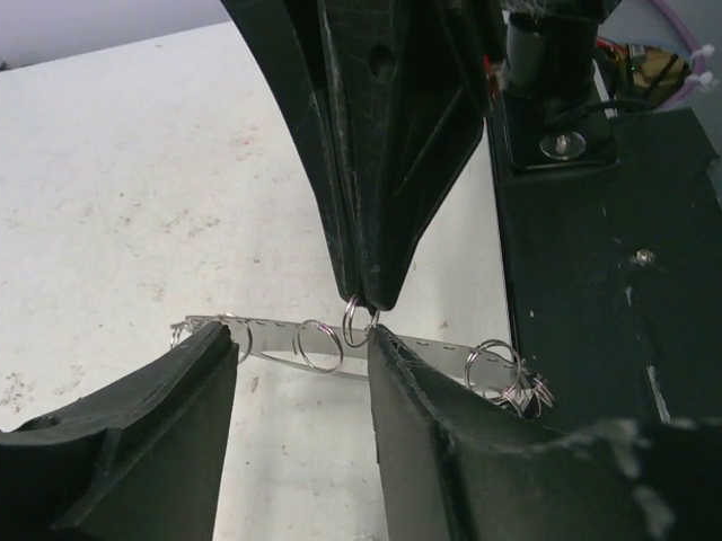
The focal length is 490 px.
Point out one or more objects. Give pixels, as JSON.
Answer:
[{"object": "keyring", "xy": [320, 346]}]

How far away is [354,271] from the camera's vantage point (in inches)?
6.59

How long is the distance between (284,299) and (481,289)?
0.434 ft

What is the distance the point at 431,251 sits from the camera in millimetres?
344

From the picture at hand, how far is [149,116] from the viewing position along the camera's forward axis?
529mm

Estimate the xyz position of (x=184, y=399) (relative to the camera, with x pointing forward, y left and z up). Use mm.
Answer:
(89, 33, -24)

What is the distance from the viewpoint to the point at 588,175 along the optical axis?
357 mm

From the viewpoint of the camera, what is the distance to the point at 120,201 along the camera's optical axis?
0.448 m

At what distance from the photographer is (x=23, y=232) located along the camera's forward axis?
45.0 cm

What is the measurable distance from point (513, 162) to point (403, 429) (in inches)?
12.66

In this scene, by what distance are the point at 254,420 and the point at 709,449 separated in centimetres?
28.4

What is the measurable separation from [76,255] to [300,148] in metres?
0.349

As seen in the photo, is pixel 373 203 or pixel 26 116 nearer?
pixel 373 203

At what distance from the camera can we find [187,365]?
100 millimetres

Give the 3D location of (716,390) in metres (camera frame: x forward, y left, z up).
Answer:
(0.259, -0.177, -0.060)

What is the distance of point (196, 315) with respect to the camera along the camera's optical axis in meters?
0.346

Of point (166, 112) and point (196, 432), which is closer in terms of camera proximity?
point (196, 432)
